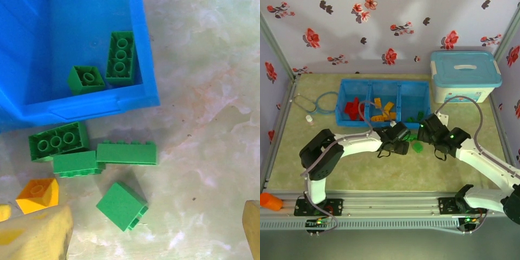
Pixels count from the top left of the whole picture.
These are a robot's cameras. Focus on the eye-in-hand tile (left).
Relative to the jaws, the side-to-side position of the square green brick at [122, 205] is 3 cm to the left.
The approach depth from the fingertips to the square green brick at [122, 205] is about 9 cm.
